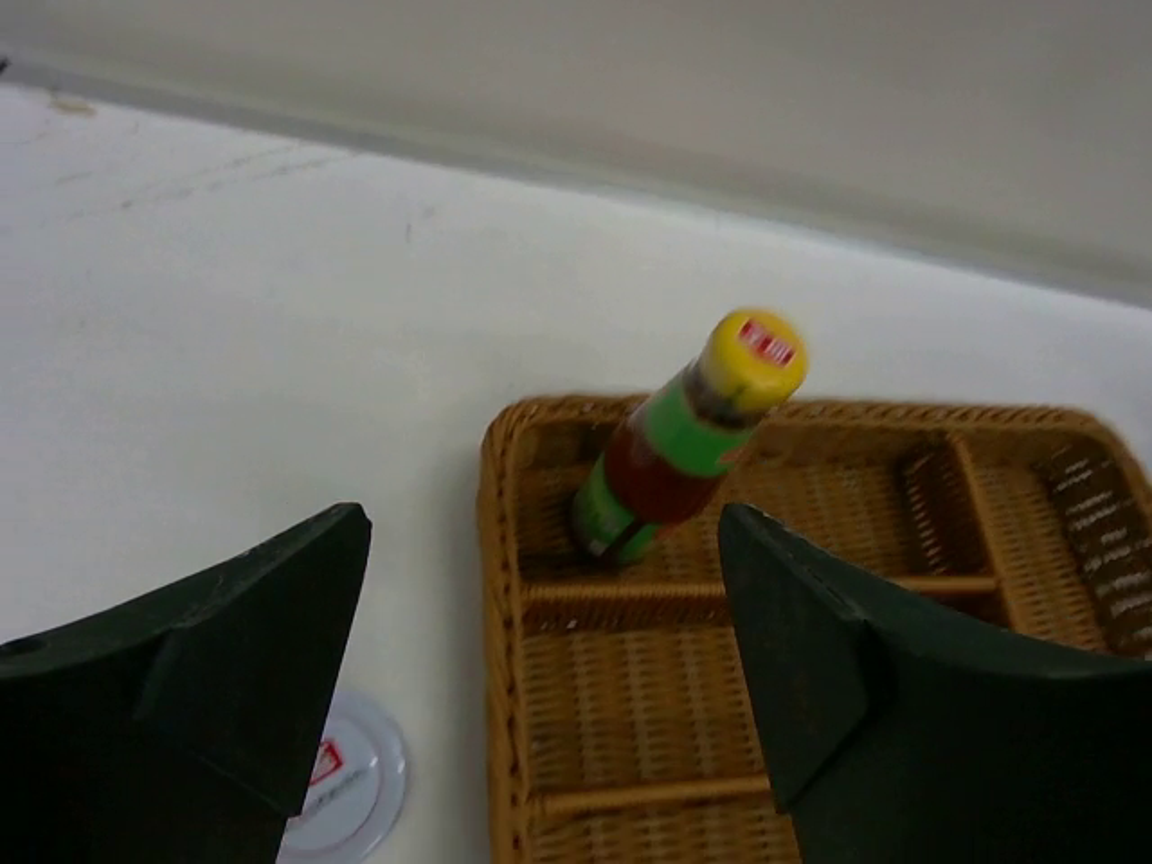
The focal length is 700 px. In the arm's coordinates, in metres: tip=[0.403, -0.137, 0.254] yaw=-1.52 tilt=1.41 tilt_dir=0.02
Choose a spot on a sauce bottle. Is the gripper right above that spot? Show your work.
Sauce bottle: pixel (670, 454)
Spot straight below the gripper: (453, 705)
Error right in the picture: about 0.065 m
Error up in the picture: about 0.070 m
Picture right, in the arm's axes = (cos(yaw), sin(yaw)) = (cos(-1.52), sin(-1.52)) = (0.051, -0.999)
Picture up, in the arm's axes = (-sin(yaw), cos(yaw)) = (0.999, 0.051)
Move = error right * picture right + error up * picture up = 0.065 * (0.051, -0.999) + 0.070 * (0.999, 0.051) = (0.073, -0.061) m
Target = tip + move = (0.403, -0.137) + (0.073, -0.061) = (0.476, -0.198) m
Length of the move = sqrt(0.073^2 + (-0.061)^2) = 0.095 m
Lined up (within 0.02 m)? 0.095 >= 0.02, so no
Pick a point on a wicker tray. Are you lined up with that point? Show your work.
Wicker tray: pixel (654, 706)
Spot straight below the gripper: (453, 705)
Error right in the picture: about 0.101 m
Error up in the picture: about 0.002 m
Picture right, in the arm's axes = (cos(yaw), sin(yaw)) = (cos(-1.52), sin(-1.52)) = (0.051, -0.999)
Picture up, in the arm's axes = (-sin(yaw), cos(yaw)) = (0.999, 0.051)
Move = error right * picture right + error up * picture up = 0.101 * (0.051, -0.999) + 0.002 * (0.999, 0.051) = (0.007, -0.101) m
Target = tip + move = (0.403, -0.137) + (0.007, -0.101) = (0.410, -0.238) m
Length of the move = sqrt(0.007^2 + (-0.101)^2) = 0.101 m
Lined up (within 0.02 m)? 0.101 >= 0.02, so no
